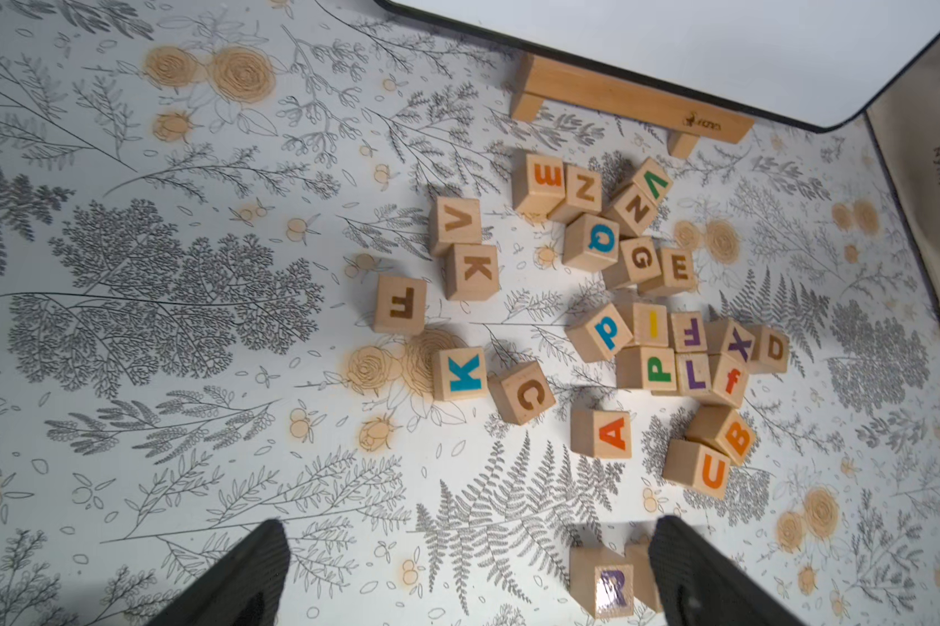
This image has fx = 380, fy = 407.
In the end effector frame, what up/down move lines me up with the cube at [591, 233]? up by 18 mm
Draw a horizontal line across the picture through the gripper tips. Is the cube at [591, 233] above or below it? above
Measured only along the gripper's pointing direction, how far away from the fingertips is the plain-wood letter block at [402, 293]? 148 mm
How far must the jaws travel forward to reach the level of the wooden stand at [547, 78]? 233 mm
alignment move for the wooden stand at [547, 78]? right by 55 mm and up by 111 mm
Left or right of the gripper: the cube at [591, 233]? right
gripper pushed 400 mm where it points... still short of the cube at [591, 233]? no
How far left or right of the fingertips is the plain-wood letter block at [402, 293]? left by 38 mm
